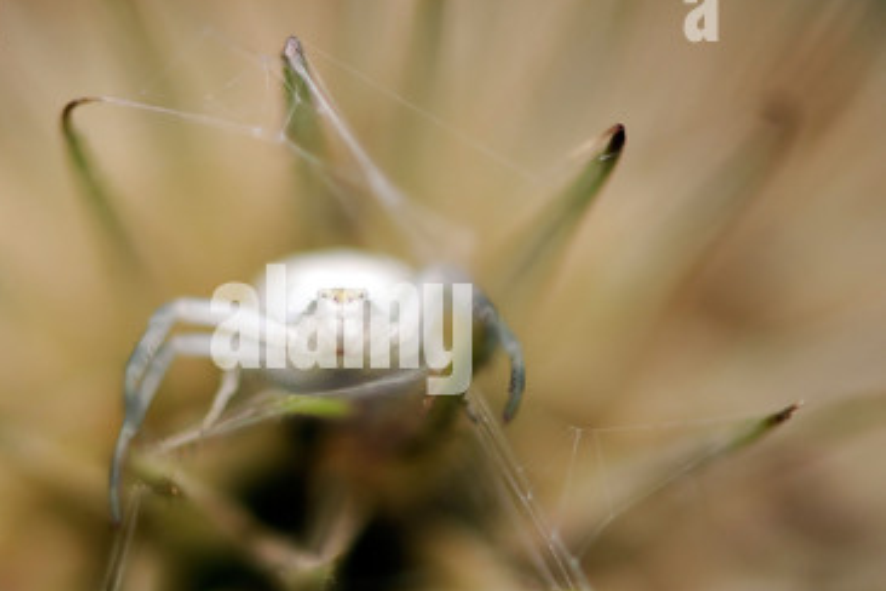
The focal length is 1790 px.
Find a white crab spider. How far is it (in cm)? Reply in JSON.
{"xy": [303, 303], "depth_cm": 7.4}
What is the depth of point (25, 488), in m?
0.08
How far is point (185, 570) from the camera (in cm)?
7.5
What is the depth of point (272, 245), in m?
0.08
